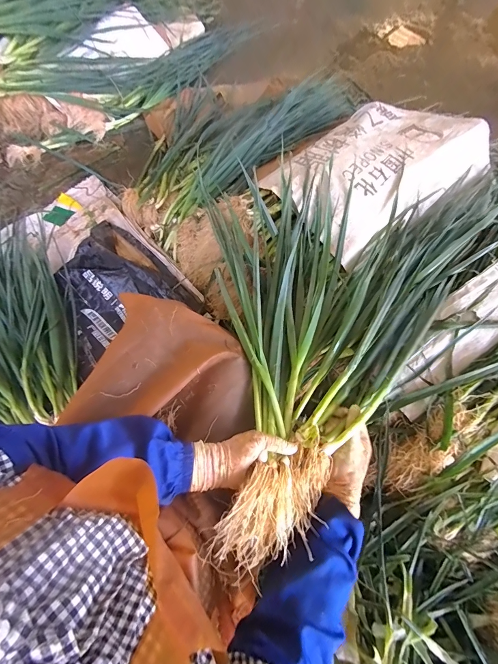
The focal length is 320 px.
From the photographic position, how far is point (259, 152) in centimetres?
90.1

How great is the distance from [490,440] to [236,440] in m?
0.432

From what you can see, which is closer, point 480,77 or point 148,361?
point 148,361

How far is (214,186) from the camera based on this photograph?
2.913 ft

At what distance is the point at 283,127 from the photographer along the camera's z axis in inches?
36.13

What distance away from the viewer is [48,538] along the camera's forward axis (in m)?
0.227

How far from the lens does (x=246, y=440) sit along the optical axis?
0.452 meters

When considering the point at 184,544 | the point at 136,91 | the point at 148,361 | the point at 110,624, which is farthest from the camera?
the point at 136,91

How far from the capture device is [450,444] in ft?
1.770

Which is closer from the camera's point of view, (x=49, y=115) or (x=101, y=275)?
(x=101, y=275)

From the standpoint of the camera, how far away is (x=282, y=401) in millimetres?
517

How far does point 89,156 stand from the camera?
1.218 metres

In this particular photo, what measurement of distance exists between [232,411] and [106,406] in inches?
7.83

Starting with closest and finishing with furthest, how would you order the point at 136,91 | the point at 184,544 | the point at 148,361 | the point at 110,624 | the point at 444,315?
the point at 110,624
the point at 184,544
the point at 148,361
the point at 444,315
the point at 136,91

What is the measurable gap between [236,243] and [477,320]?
49.4 cm

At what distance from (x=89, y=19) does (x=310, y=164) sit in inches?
43.43

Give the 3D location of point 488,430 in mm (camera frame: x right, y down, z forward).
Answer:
(408, 167, 544)

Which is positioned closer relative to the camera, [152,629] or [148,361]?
[152,629]

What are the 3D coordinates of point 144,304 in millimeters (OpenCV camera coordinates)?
(-195, -52, 599)

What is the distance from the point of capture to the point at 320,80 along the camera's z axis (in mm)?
1026

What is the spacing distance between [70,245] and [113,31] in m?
0.876

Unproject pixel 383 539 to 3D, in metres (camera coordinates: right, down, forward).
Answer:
(0.234, 0.361, 0.557)

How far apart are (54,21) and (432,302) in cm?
147.7
